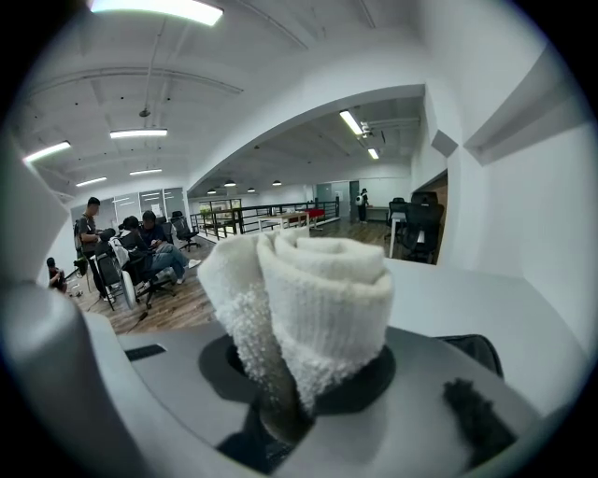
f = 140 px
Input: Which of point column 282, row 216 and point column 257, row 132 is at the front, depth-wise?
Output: point column 257, row 132
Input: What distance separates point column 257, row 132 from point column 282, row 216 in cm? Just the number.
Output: 178
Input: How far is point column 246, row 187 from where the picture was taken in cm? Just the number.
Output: 526
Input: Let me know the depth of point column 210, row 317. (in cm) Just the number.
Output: 118
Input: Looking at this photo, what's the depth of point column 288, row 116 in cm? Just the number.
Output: 149
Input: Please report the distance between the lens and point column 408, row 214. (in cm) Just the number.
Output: 157
